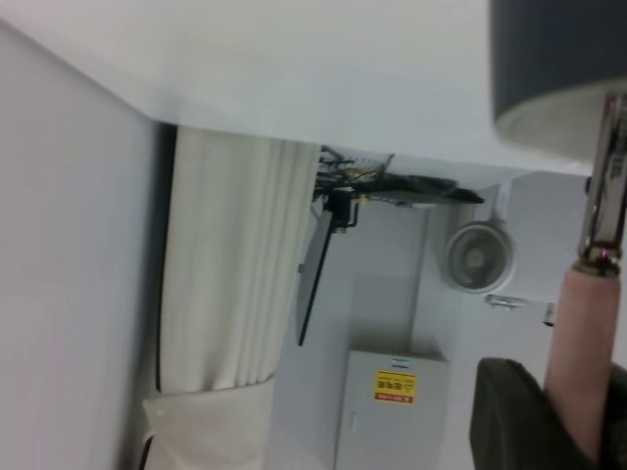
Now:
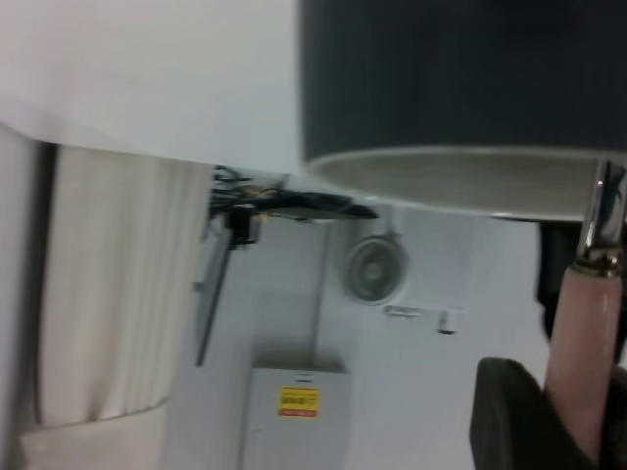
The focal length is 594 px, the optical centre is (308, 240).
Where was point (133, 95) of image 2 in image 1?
[256, 74]
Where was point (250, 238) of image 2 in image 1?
[350, 221]
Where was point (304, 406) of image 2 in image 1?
[400, 392]
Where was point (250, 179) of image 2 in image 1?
[352, 162]
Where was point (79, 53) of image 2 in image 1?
[211, 32]
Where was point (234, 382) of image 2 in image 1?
[331, 364]
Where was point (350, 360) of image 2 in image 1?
[448, 348]
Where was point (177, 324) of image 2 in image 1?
[285, 302]
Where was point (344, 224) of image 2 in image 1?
[445, 209]
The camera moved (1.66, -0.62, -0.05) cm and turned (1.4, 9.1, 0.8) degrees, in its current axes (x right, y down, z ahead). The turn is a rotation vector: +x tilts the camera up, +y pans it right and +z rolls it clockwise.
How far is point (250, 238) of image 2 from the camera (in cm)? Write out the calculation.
Same point in image 1: (350, 221)
Lens distortion: small
Without the rotation = (350, 221) rotated by (-1.4, -9.1, -0.8) degrees = (255, 236)
Disparity in x = 255 - 250 = 5 px, too small to triangulate
Depth by eye: about 223.7 cm
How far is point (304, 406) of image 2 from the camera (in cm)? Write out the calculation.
Same point in image 1: (400, 392)
Lens distortion: small
Without the rotation = (400, 392) rotated by (-1.4, -9.1, -0.8) degrees = (307, 405)
Disparity in x = 307 - 304 = 3 px, too small to triangulate
Depth by eye: about 303.8 cm
